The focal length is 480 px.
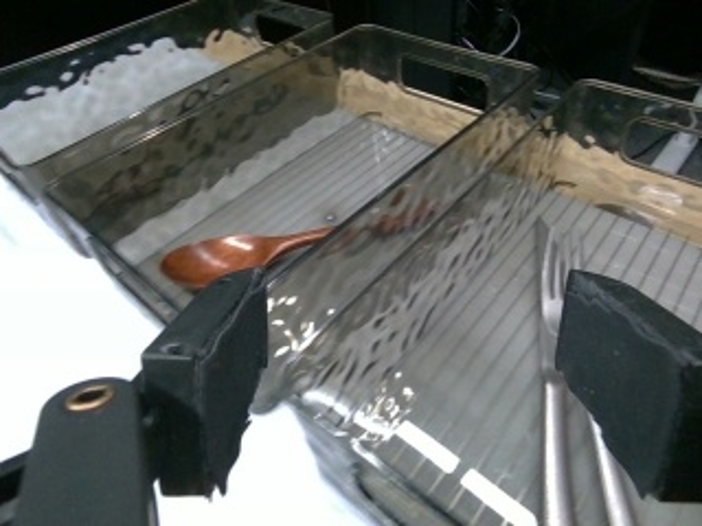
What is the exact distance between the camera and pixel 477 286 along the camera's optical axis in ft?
0.908

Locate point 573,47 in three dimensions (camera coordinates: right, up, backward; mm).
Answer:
(685, 664, -1436)

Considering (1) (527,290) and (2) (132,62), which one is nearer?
(1) (527,290)

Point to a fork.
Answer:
[553,329]

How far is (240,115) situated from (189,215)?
0.077 m

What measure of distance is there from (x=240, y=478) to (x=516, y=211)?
21.4 cm

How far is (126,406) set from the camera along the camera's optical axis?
61mm

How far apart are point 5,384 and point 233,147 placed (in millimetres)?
195

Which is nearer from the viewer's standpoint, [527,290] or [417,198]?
[417,198]

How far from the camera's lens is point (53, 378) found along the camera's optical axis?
0.264 meters

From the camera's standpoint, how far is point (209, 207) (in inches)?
13.48

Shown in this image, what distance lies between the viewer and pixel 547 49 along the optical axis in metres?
1.512

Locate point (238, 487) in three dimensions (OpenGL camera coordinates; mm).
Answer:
(-50, -99, -212)

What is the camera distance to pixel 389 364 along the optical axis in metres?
0.241

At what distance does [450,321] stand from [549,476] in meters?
0.091

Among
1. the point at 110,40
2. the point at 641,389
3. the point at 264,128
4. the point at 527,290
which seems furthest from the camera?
the point at 110,40

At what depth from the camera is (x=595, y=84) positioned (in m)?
0.283

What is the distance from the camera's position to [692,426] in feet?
0.212
